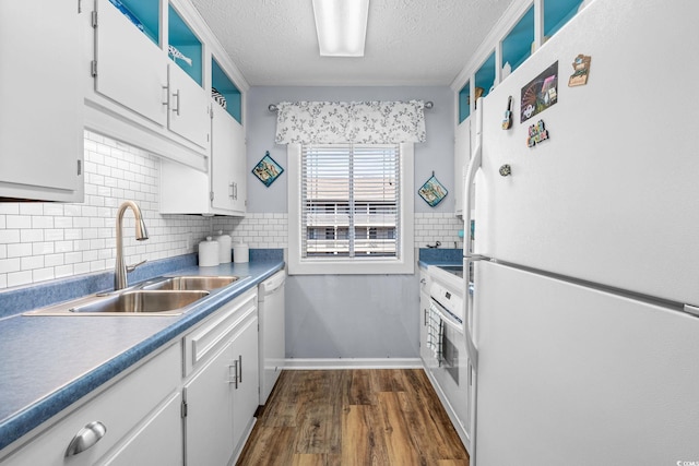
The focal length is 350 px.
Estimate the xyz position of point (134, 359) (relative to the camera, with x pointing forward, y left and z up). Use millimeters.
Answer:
(884, 546, -322)

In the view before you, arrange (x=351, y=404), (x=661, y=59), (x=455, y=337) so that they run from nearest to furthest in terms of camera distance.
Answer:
(x=661, y=59) < (x=455, y=337) < (x=351, y=404)

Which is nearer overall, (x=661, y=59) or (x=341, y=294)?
(x=661, y=59)

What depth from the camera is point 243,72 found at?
289 centimetres

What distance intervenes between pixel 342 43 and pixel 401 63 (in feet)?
1.91

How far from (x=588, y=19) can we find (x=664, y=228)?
0.46 m

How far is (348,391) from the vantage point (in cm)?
264

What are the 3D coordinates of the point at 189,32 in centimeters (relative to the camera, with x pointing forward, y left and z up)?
(211, 97, 122)

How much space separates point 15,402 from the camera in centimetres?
61

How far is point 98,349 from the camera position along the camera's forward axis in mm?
886

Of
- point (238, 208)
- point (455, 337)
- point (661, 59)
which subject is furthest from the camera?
point (238, 208)

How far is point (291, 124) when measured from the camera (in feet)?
9.98

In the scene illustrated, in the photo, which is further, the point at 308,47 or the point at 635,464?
the point at 308,47

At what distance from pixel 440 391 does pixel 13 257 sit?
2.41 metres

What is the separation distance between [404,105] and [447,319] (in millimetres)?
1898

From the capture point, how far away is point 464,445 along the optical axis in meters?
1.96

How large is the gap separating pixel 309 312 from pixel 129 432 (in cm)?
225

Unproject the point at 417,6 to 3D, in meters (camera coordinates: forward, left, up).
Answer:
(2.03, -0.40, 1.33)

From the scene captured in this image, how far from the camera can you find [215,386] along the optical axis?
1.49 meters

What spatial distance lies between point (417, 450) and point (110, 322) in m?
1.69

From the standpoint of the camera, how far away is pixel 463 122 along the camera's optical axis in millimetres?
2852

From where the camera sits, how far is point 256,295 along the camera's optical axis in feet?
7.22

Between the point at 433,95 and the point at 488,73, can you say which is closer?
the point at 488,73
